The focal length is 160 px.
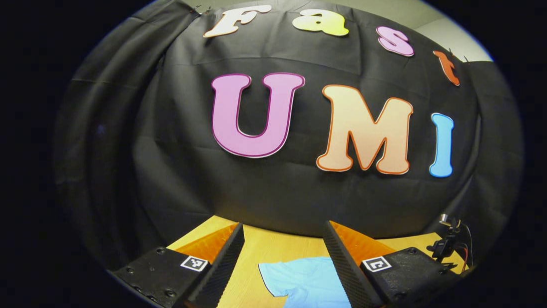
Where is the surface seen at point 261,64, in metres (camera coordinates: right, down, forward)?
(-0.052, -0.362, 0.489)

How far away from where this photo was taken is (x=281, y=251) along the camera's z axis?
433mm

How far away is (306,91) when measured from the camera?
1.502 ft

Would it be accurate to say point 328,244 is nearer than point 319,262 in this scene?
Yes

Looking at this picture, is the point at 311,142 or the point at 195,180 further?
the point at 195,180

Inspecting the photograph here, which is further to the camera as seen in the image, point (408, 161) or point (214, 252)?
point (408, 161)

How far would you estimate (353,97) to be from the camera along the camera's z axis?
0.430 m

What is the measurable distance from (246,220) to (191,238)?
9.35 inches

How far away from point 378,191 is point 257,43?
79.0 cm

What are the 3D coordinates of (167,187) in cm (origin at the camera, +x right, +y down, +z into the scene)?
(-47.1, 15.9, 57.5)

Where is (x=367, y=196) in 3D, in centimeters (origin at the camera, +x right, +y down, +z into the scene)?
(31.0, 16.0, 44.8)

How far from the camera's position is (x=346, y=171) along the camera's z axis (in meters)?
0.454

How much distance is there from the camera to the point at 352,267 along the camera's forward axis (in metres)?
0.061

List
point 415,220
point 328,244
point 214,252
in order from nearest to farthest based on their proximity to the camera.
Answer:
point 214,252 < point 328,244 < point 415,220

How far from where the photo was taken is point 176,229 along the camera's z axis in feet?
1.927

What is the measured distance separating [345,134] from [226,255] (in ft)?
1.504

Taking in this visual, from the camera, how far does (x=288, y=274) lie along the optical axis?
32.1 cm

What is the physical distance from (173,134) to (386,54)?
3.089 ft

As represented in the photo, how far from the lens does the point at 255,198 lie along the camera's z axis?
1.771 ft

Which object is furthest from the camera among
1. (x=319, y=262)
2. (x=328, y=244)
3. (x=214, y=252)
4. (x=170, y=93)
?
(x=170, y=93)

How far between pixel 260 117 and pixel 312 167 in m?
0.242

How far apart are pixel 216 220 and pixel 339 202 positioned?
488mm

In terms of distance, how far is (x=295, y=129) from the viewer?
1.553ft
